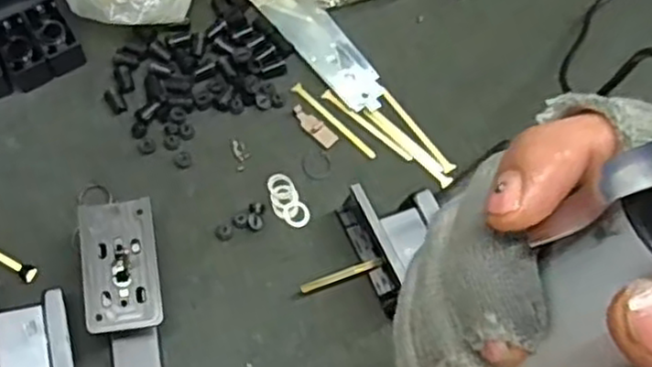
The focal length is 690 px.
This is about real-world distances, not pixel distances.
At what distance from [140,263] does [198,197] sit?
3.28 inches

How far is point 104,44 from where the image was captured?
1.739ft

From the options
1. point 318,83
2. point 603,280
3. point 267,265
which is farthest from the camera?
point 318,83

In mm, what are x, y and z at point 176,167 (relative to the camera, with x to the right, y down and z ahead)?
(-114, -12, 507)

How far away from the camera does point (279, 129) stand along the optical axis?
0.53 meters

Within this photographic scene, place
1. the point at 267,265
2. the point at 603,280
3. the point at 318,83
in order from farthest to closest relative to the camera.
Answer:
the point at 318,83 > the point at 267,265 > the point at 603,280

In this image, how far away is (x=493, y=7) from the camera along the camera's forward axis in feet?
1.94

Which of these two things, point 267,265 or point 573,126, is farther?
point 267,265

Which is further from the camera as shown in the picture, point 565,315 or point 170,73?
point 170,73

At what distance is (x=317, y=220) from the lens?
1.669 ft

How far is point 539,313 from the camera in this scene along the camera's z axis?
192mm

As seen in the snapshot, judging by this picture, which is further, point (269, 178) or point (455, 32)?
point (455, 32)

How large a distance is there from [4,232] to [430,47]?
36.2 centimetres

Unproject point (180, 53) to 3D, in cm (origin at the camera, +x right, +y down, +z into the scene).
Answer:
(-11.7, -10.4, 53.4)

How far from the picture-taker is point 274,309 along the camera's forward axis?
485 mm

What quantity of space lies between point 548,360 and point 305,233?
0.31 metres

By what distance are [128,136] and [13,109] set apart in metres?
0.10

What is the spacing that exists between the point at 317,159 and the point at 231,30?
126 mm

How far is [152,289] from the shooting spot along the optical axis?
428 millimetres

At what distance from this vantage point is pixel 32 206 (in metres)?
0.48

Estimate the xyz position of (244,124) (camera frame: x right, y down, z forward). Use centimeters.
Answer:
(-6.5, -4.6, 52.6)

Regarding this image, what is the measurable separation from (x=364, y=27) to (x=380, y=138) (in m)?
0.10

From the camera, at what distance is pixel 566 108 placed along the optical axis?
0.663 feet
